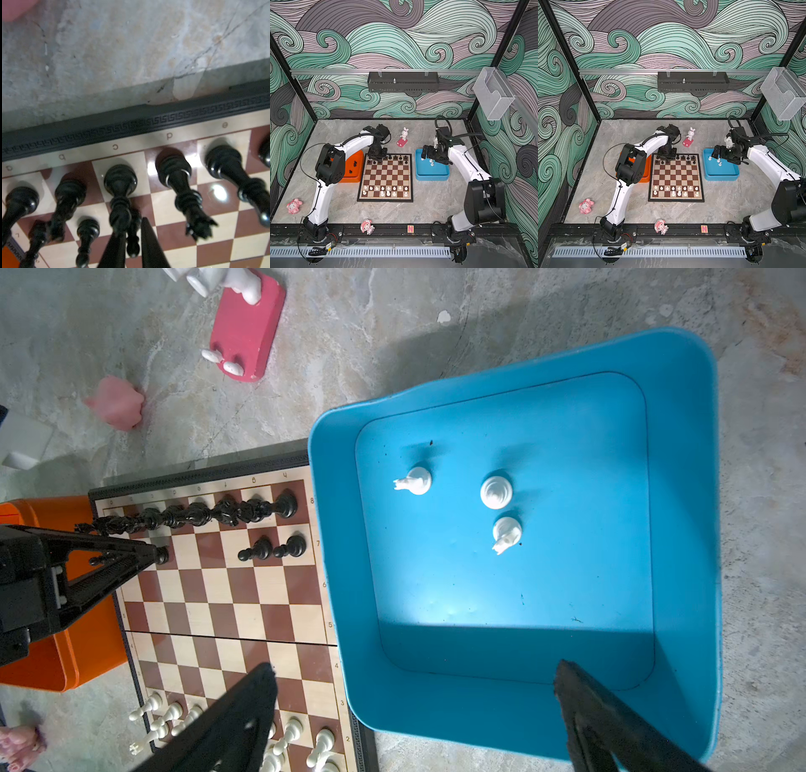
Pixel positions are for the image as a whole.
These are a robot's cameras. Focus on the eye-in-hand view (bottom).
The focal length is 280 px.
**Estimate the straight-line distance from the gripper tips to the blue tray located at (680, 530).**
My estimate: 14.0 cm.

